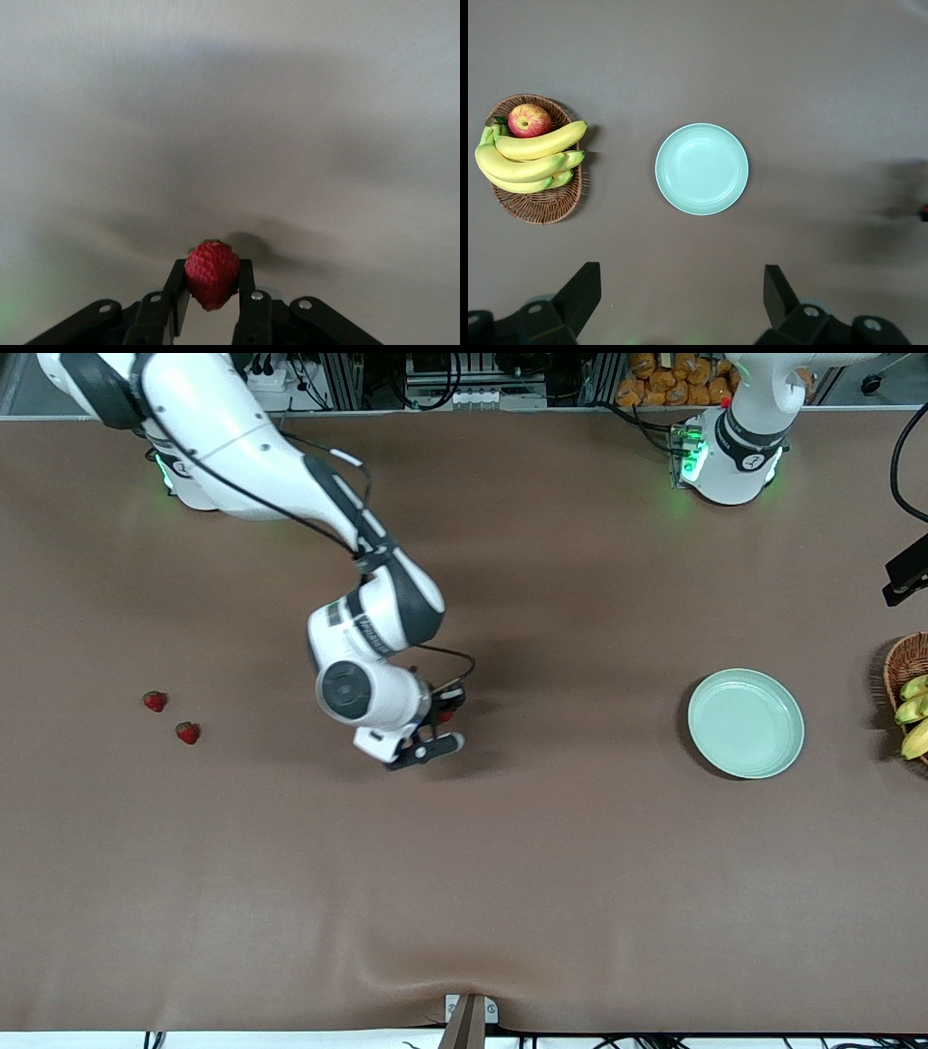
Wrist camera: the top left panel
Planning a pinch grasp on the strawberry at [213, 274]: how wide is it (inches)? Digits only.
1.2
